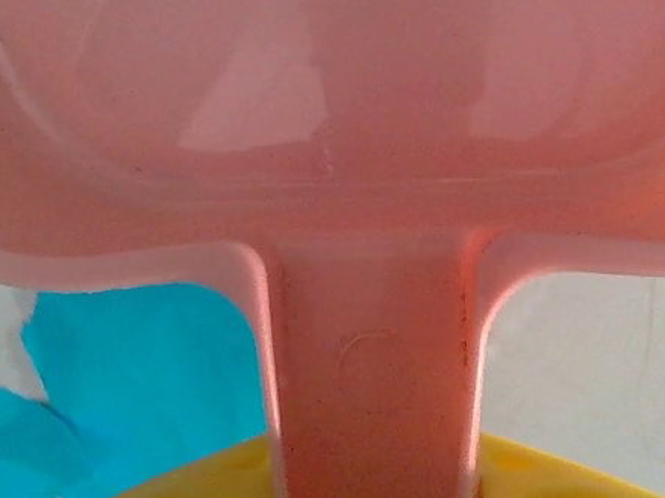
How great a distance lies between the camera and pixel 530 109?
9.5 centimetres

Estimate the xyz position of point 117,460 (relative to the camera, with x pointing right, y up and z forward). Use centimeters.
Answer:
(-4.9, -4.9, 14.1)

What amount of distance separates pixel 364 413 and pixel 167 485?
0.029m

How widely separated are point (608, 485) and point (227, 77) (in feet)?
0.267

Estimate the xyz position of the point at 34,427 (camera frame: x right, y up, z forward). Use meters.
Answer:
(-0.067, -0.040, 0.138)

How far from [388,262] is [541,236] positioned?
16mm

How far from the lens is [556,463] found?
0.079 metres

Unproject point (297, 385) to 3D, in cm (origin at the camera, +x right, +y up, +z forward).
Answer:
(-0.4, -1.5, 6.7)

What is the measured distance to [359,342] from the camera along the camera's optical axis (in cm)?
6.5

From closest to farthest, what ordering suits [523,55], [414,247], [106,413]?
[414,247] < [523,55] < [106,413]

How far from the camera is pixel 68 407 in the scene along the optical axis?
13.5 cm

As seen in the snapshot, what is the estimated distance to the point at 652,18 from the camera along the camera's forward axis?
90mm

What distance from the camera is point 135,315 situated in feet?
0.410

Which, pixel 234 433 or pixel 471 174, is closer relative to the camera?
pixel 471 174

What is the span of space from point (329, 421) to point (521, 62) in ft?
0.210

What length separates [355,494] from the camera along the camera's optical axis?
69mm

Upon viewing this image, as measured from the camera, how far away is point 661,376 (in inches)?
4.83

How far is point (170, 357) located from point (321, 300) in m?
0.073

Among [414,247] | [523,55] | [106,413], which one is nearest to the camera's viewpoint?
[414,247]

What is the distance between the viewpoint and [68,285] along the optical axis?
0.067m

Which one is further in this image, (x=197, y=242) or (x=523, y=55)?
(x=523, y=55)
